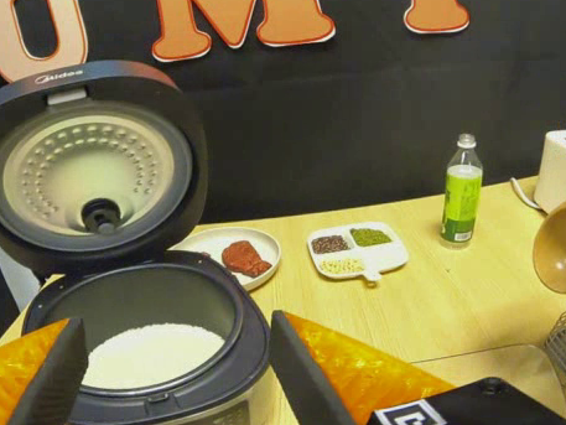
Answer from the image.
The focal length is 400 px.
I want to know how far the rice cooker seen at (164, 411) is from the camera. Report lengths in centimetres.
Looks like 24.3 centimetres.
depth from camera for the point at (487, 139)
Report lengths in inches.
The camera is 30.4 inches from the point at (487, 139).
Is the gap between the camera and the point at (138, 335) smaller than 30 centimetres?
no
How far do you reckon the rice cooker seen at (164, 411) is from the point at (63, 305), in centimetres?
About 20.1 centimetres.
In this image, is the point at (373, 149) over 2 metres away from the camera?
no
